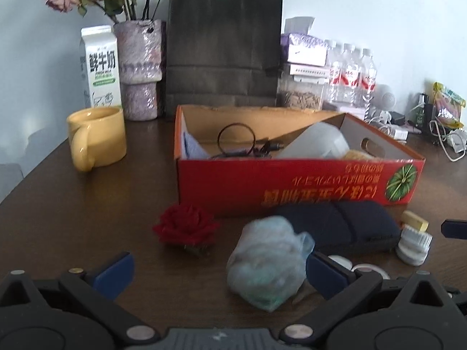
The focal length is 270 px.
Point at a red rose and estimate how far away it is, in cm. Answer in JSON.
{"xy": [185, 224], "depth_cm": 23.1}
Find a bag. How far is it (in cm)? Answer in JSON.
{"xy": [223, 50], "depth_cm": 54.4}
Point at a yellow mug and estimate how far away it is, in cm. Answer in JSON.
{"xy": [96, 131], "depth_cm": 35.9}
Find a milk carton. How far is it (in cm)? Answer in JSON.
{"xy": [100, 78], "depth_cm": 49.4}
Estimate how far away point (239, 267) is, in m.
0.189
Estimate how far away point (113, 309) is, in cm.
6.8
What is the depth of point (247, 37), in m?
0.529
